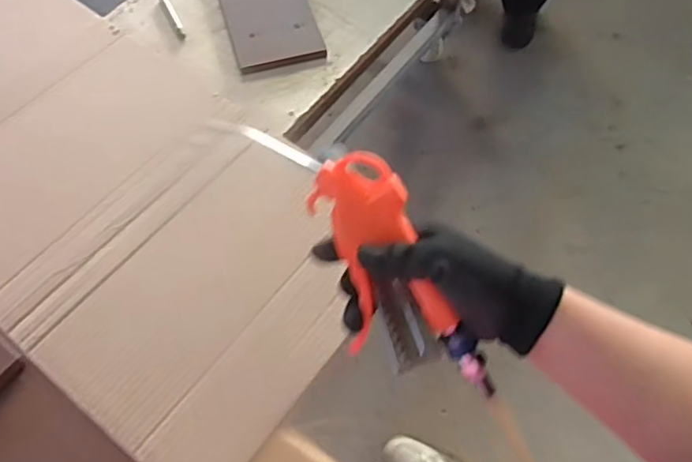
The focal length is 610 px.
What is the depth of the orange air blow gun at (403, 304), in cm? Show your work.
Edges: (215, 123), (493, 395)
Real span ≈ 27.8 cm
Span in the image = √((493 - 215)² + (395 - 123)²) = 389 px
Distance from the camera = focal length · real span / span in the image = 610 · 27.8 / 389 = 43.6 cm
